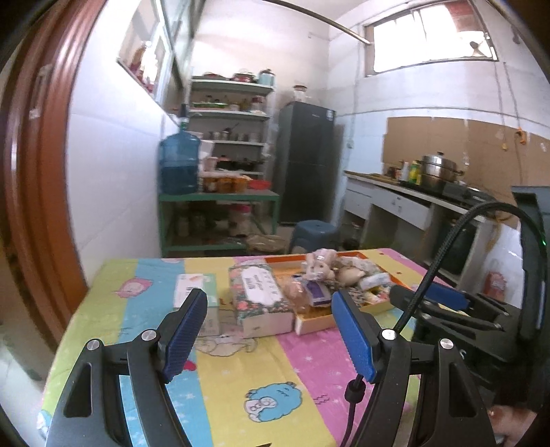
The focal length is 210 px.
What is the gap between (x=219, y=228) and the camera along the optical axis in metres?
2.099

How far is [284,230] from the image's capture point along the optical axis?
8.067 ft

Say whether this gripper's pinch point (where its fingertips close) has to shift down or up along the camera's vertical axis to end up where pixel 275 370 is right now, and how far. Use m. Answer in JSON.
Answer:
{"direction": "down", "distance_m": 0.153}

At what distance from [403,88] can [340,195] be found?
1533 millimetres

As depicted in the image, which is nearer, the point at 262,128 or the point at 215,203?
the point at 215,203

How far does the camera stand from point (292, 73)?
2.330 m

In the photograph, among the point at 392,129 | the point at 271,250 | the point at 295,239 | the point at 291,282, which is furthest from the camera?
the point at 392,129

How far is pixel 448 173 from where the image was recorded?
2.917 feet

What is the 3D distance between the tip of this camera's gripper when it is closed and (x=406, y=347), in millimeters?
87

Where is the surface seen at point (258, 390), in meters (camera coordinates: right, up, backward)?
(-0.016, -0.199, -0.219)

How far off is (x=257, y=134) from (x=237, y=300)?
2.598 meters

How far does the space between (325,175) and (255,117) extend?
1110 millimetres

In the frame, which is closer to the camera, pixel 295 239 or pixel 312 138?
pixel 295 239

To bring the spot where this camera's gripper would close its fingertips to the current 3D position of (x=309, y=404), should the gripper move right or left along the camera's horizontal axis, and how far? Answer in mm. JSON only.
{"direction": "right", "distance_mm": 48}

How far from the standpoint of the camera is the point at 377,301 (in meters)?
0.378

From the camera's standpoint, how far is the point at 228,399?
20.2 centimetres

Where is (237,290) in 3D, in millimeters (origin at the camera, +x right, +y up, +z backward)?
(-56, -91, -343)

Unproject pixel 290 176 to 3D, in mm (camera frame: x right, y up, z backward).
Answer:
(218, 675, -2350)

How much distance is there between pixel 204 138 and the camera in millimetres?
2244

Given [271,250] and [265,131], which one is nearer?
[271,250]

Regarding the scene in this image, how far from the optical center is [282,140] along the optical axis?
2.390m

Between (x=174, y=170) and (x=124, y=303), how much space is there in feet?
3.607

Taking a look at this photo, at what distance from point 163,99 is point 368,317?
1.758 metres

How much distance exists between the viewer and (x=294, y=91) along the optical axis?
7.386 feet

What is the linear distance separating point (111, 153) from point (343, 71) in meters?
2.988

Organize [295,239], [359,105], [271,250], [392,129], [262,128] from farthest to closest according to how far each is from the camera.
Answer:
[262,128], [359,105], [392,129], [295,239], [271,250]

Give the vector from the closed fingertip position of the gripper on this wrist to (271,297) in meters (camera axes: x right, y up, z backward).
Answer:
(0.001, -0.063, -0.191)
